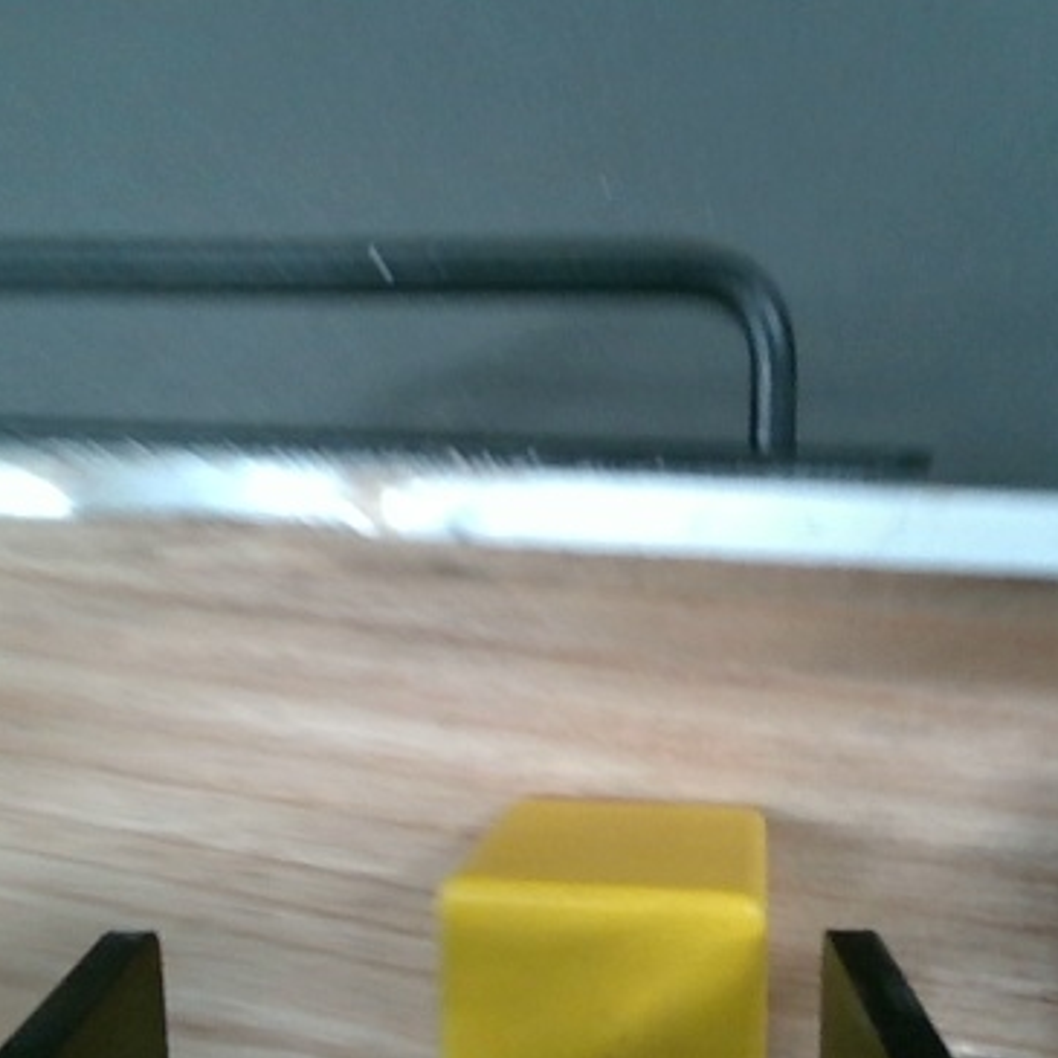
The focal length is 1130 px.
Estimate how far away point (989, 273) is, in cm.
29.3
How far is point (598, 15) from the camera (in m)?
0.300
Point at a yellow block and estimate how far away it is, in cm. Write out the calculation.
Location: (604, 998)
Opposite edges: (437, 1004), (768, 1009)
Size in pixels = √((768 − 437)² + (1009 − 1004)²) = 331 px
Real size ≈ 4.7 cm
Depth = focal length × real size ÷ size in pixels = 1130 × 4.7 ÷ 331 = 16.0 cm
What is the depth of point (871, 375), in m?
0.302
